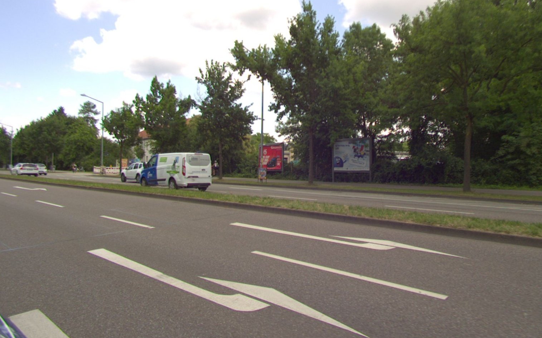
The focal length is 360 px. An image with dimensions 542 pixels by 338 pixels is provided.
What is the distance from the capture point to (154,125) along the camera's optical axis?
125 ft

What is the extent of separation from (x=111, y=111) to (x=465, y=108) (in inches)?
1525

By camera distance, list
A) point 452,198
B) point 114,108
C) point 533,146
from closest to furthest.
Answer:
point 452,198, point 533,146, point 114,108

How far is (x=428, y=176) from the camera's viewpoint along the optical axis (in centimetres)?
2435

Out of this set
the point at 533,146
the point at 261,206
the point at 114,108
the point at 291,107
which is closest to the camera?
the point at 261,206

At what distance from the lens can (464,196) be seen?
641 inches

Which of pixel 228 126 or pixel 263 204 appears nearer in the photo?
pixel 263 204

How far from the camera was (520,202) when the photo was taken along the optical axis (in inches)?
565

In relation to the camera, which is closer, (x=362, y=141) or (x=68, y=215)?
(x=68, y=215)

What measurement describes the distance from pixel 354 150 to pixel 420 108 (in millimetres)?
10221

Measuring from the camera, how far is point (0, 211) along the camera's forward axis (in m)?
11.2

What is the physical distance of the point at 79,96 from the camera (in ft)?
155

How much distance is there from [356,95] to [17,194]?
19272 millimetres

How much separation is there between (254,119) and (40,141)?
165 ft

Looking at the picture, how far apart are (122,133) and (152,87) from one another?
34.5 feet

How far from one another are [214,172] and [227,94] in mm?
13272

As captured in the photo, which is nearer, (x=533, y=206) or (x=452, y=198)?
(x=533, y=206)

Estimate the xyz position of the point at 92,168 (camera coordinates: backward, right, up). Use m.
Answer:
(-62.20, -29.87, 0.11)

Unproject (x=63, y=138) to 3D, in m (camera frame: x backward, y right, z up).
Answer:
(-67.00, -37.40, 5.34)

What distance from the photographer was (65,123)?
3242 inches

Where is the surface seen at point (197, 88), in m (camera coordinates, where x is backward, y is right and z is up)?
(-30.10, -6.16, 6.59)

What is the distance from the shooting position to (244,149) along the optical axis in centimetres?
4548

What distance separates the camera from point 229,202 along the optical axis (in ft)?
36.0
